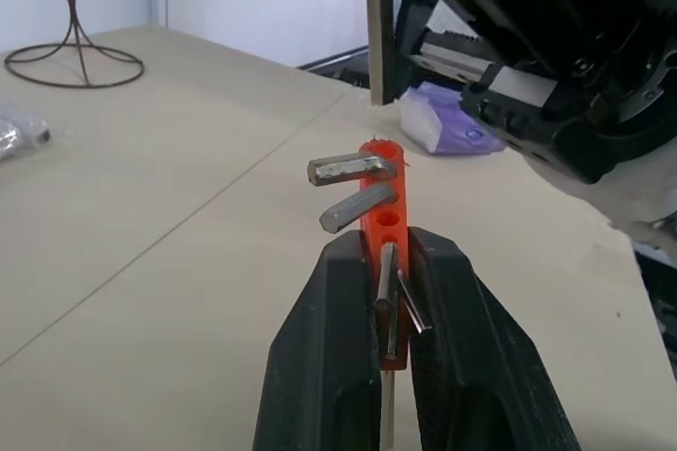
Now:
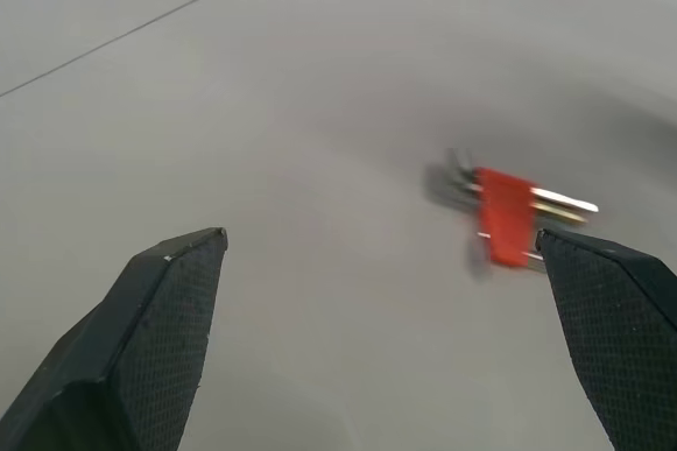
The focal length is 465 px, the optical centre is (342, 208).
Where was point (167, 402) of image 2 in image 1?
on the gripper
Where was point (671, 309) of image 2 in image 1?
on the gripper
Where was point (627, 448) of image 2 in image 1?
on the gripper
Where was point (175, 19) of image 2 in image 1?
[102, 287]
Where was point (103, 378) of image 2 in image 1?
on the gripper
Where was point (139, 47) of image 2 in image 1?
[69, 325]
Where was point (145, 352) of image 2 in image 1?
on the gripper
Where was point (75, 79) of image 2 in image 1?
[10, 373]
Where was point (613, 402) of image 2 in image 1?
on the gripper
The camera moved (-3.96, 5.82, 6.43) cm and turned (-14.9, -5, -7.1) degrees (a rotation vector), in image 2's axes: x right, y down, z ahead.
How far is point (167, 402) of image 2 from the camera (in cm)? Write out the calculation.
Same point in image 1: it moves with the camera, so can't triangulate
Depth by eye: about 6.9 cm
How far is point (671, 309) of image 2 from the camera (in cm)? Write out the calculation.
Same point in image 1: it moves with the camera, so can't triangulate
Depth by eye: about 6.5 cm
